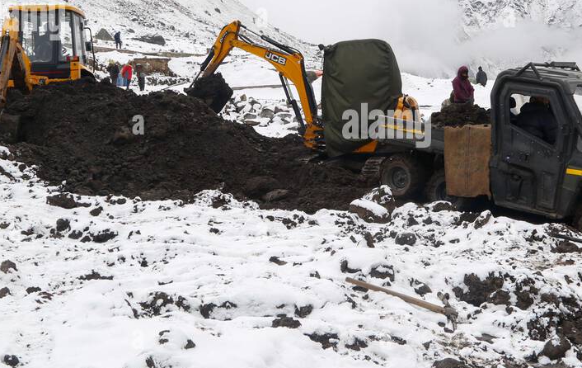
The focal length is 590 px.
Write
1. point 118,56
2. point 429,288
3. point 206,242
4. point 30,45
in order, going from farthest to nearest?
1. point 118,56
2. point 30,45
3. point 206,242
4. point 429,288

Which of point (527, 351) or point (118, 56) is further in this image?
point (118, 56)

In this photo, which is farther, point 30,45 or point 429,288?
point 30,45

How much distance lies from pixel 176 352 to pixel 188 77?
2574cm

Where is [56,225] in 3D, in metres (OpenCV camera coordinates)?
(-2.68, 0.48, 7.39)

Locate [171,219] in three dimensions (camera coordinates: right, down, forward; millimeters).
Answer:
(-1460, 446, 7746)

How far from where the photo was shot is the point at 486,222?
6.49m

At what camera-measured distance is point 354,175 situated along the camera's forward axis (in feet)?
30.6

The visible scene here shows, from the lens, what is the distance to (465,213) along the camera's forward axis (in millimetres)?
7072

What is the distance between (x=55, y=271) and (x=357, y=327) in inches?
126

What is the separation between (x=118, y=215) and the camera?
8.00 m

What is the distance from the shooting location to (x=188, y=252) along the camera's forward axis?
21.2 feet

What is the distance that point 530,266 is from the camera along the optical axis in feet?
18.0

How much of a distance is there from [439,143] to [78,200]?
5.03 m

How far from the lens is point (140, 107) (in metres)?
11.4

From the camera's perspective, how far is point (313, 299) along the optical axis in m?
5.03

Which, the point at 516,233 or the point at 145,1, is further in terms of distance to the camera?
the point at 145,1

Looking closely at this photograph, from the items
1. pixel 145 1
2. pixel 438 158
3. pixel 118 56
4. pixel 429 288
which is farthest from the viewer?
pixel 145 1

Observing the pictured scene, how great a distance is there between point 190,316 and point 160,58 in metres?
30.4

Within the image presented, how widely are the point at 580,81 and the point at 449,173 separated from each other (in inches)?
79.9

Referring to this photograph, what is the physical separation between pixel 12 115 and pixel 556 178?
30.9 ft

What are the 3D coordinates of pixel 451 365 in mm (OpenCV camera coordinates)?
(1134, 1286, 4050)

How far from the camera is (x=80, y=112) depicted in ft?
37.8
